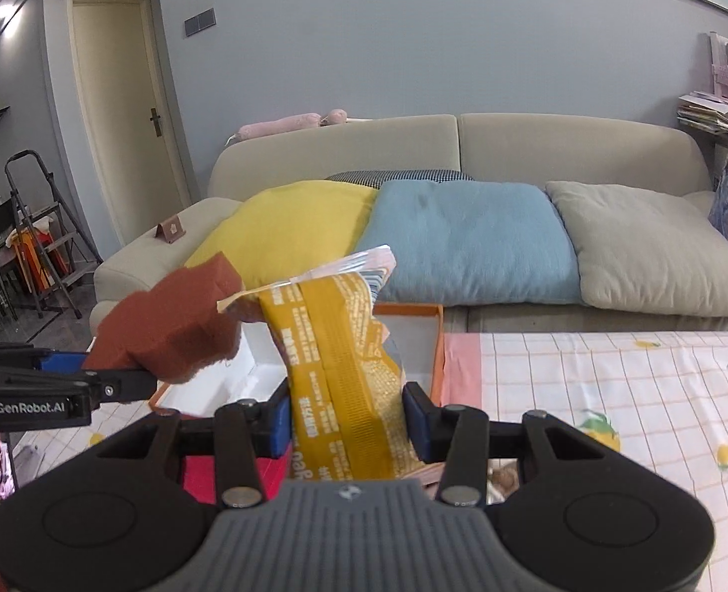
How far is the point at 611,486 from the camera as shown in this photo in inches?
2.01

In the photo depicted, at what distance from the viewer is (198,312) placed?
0.599 ft

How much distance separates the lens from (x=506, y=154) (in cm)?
106.0

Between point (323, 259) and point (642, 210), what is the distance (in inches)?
25.77

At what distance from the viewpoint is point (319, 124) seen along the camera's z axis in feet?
4.324

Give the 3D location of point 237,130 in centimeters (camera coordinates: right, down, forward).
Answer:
(-53.8, -71.3, 143.6)

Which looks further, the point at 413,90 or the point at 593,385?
the point at 413,90

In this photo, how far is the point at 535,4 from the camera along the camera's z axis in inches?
35.82

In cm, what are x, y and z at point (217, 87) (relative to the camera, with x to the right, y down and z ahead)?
(-62.5, -90.0, 134.4)

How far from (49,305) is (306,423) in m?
2.854

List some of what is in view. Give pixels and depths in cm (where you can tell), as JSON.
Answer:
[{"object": "yellow snack bag", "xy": [344, 373], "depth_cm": 12.3}, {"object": "box", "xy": [436, 358]}, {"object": "sponge", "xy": [169, 328], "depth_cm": 18.0}, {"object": "lemon-print checked cloth", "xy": [608, 388], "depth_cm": 40.6}]

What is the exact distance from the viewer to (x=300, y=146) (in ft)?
4.148

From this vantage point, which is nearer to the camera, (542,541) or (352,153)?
(542,541)

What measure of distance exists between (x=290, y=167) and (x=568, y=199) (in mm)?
948

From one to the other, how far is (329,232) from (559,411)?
515 millimetres

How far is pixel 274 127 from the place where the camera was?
133.7 centimetres

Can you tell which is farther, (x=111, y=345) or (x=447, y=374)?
(x=447, y=374)

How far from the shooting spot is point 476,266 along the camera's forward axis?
569 millimetres
